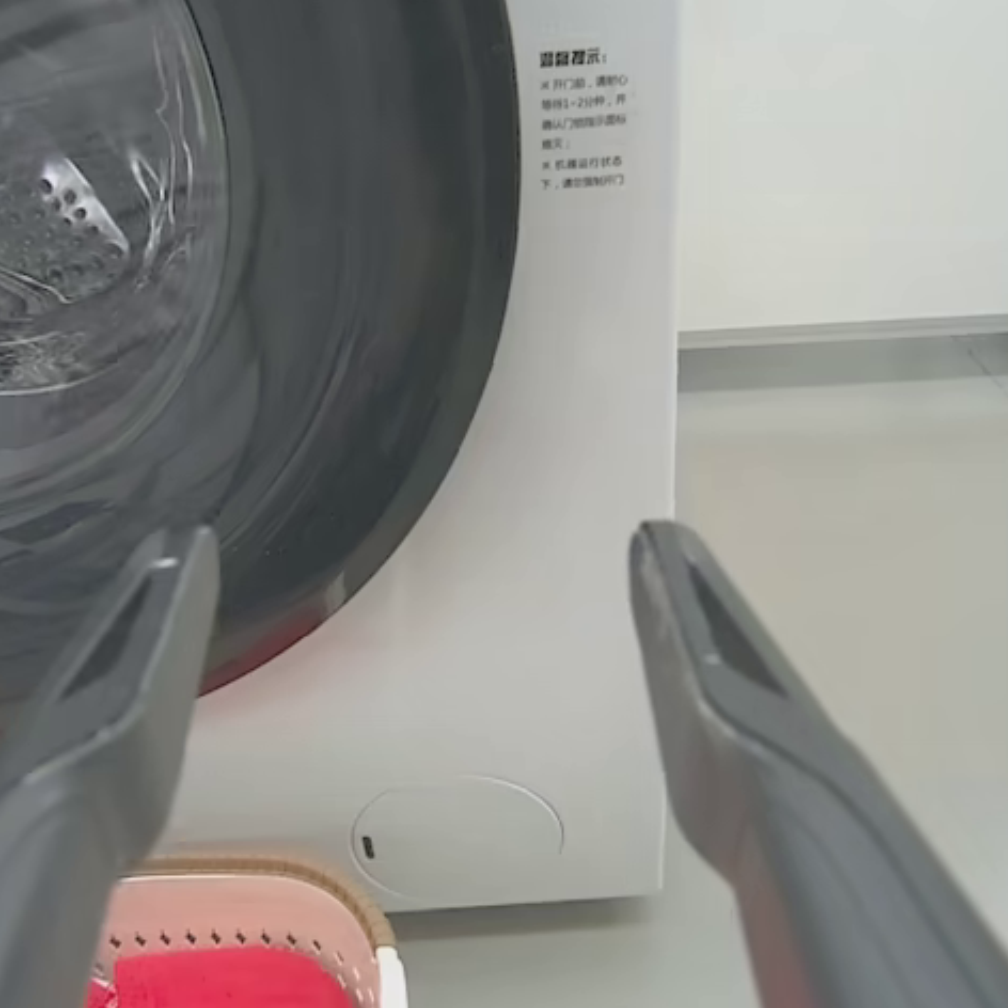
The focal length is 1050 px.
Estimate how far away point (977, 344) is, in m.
1.205
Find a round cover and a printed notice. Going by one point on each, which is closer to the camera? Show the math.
Round cover: pixel (458, 838), depth ≈ 57.2 cm
Printed notice: pixel (579, 116), depth ≈ 36.8 cm
Depths: 36.8 < 57.2
Closer to the camera: printed notice
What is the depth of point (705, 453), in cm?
104.4
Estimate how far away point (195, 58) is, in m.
0.356
